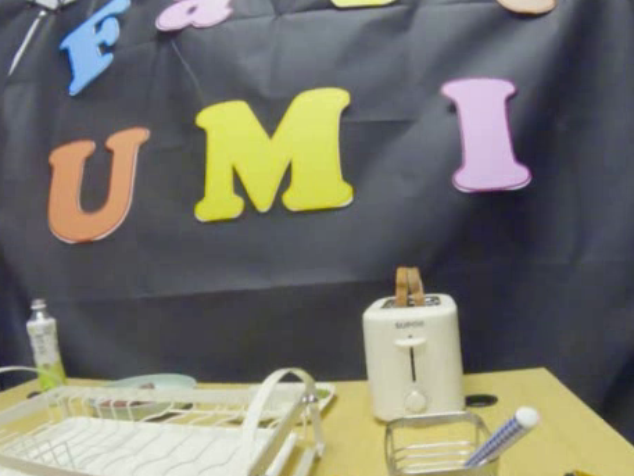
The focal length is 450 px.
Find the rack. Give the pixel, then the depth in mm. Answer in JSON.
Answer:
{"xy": [129, 450], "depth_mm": 454}

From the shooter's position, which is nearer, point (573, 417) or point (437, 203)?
point (573, 417)

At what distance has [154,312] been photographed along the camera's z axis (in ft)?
3.103

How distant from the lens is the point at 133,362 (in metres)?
0.946

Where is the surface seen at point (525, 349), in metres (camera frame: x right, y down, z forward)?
(0.410, 0.252, 0.796)

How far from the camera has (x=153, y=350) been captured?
36.97 inches

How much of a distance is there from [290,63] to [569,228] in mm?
742

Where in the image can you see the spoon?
(504, 436)

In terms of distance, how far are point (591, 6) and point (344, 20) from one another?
603mm

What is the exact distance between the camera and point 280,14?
976mm

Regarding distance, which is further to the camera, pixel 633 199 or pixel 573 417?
pixel 633 199

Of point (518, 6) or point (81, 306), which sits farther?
point (81, 306)

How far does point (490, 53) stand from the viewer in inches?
34.50

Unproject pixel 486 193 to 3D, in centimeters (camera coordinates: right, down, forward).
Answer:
(32.9, -10.8, 84.4)

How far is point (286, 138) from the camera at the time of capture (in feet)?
3.054

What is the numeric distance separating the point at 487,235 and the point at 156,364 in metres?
0.786

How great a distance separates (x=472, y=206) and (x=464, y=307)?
0.233 meters

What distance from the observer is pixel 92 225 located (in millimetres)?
1002

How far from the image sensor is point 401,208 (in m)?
0.871
